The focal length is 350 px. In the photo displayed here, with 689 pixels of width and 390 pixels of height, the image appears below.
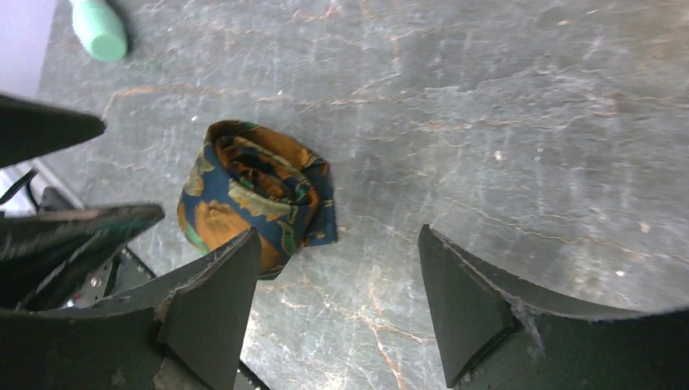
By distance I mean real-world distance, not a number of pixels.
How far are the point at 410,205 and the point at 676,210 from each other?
0.407 feet

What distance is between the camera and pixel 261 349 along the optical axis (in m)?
0.277

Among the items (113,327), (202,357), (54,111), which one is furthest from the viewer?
(54,111)

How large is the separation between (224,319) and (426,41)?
19.5 centimetres

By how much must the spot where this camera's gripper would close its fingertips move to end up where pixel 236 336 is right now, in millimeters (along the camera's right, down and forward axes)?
(-34, 30, -33)

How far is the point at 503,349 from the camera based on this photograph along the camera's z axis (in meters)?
0.073

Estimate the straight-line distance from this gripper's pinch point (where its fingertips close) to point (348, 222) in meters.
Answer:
0.091

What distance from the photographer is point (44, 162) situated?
49.5 centimetres

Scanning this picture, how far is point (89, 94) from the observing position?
0.436 meters

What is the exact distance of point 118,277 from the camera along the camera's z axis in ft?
1.262

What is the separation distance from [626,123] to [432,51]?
108 millimetres

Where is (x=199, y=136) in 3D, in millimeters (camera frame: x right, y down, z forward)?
(-133, -56, 324)

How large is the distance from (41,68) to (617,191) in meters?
0.694

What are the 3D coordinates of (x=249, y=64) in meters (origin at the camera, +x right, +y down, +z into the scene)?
(-0.079, -0.111, 0.295)

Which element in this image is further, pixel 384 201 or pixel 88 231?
pixel 384 201

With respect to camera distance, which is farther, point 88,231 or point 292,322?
point 292,322

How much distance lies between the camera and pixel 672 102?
15.8 centimetres

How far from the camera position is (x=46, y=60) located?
0.506 meters

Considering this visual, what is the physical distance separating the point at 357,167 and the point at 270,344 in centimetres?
15.4

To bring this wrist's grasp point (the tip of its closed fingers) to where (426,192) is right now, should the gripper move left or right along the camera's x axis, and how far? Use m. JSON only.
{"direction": "right", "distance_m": 0.052}

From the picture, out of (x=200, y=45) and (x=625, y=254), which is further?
(x=200, y=45)

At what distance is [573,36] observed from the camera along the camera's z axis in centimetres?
17.8

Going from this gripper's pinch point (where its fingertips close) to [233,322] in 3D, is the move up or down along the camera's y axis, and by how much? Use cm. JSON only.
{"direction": "down", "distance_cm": 2.4}

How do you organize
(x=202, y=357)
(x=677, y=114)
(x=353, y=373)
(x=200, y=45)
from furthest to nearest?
(x=200, y=45), (x=353, y=373), (x=677, y=114), (x=202, y=357)

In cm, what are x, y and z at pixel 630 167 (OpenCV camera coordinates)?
(13.6, -1.3, 16.5)

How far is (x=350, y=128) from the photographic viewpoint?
0.242 meters

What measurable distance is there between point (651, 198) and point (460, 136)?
93 mm
